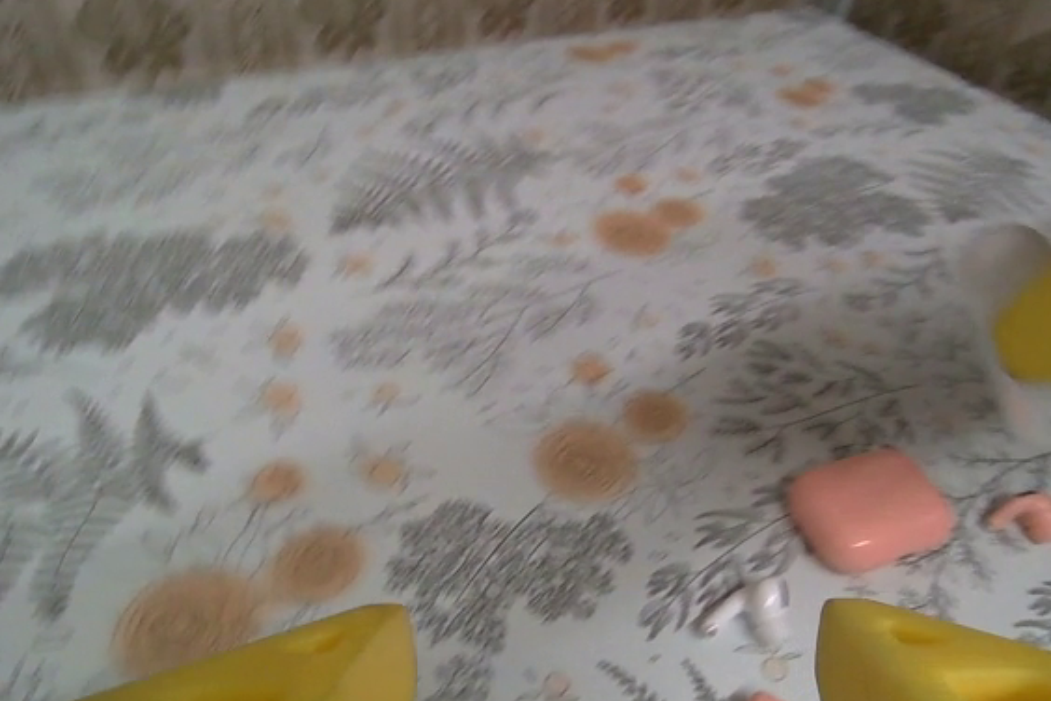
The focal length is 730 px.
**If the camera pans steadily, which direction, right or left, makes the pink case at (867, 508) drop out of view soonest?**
left

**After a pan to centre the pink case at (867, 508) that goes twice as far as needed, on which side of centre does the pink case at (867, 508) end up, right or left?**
left

